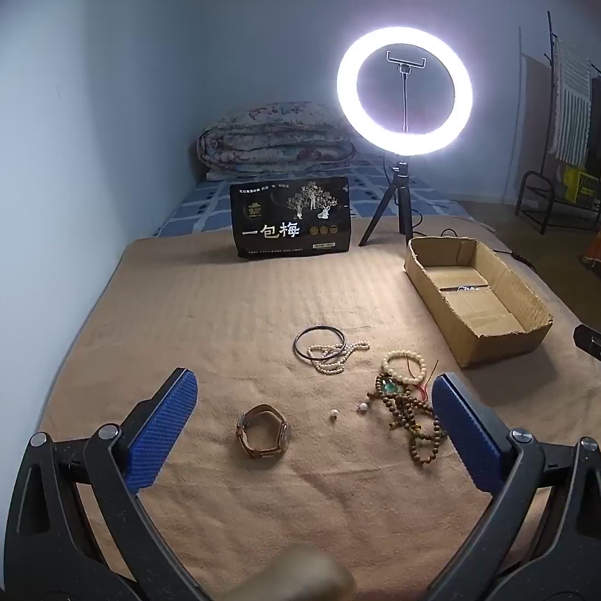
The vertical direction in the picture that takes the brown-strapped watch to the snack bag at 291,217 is up.
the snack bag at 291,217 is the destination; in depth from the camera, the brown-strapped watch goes farther
